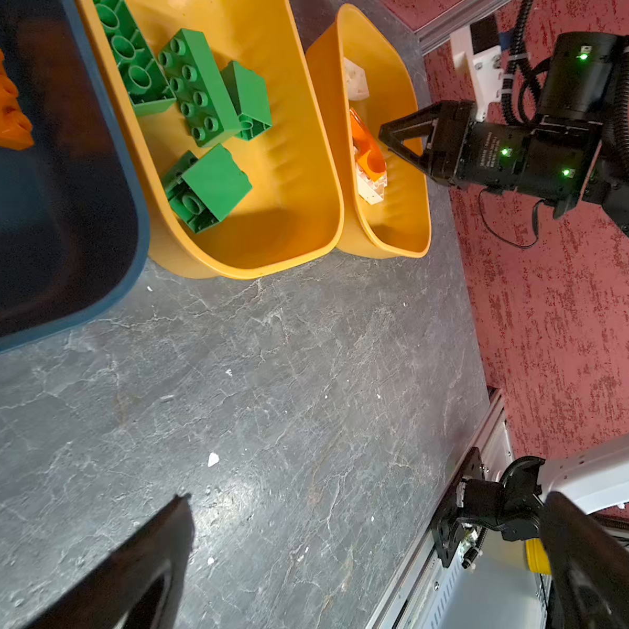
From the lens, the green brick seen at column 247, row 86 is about 0.280 m away.
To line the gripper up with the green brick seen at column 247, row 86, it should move 0.095 m left and 0.111 m up.
